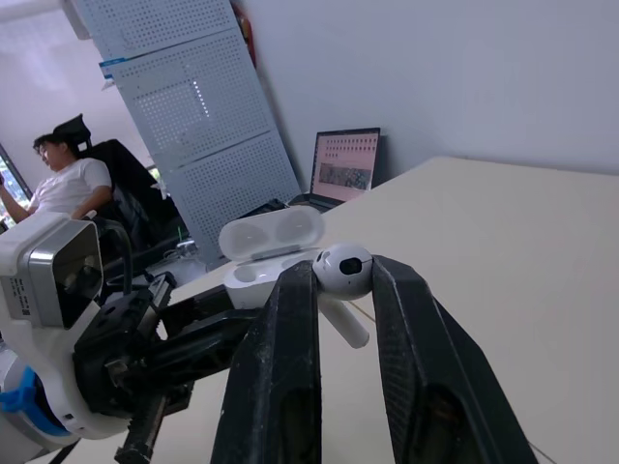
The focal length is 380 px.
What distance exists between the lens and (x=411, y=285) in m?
0.080

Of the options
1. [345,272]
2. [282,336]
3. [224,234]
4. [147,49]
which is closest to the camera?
[282,336]

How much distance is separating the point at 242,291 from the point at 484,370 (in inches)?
4.82

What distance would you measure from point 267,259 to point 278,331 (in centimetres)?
10.3

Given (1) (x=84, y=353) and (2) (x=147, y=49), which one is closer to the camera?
(1) (x=84, y=353)

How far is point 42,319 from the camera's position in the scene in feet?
0.533

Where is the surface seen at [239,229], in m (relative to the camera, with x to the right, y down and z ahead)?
(-0.032, -0.002, 0.165)

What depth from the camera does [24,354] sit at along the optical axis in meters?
0.161

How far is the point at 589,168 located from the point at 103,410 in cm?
65.2

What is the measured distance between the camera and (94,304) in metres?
0.199

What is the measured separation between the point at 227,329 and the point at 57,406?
0.085 meters

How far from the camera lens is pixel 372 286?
0.097 meters

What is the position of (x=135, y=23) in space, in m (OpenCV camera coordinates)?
(-0.565, -0.676, 1.183)

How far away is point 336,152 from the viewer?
107.5cm

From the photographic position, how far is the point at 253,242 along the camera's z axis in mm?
167

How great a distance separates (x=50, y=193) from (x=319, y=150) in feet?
5.292

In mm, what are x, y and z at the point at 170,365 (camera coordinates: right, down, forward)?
(-65, 61, 172)

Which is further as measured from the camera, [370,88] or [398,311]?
[370,88]

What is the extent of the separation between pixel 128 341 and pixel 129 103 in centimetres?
130.9

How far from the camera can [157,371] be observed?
17.4 cm

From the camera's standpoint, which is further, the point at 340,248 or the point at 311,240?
the point at 311,240

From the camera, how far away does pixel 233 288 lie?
0.169 metres

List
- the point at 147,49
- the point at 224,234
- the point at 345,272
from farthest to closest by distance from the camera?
the point at 147,49, the point at 224,234, the point at 345,272
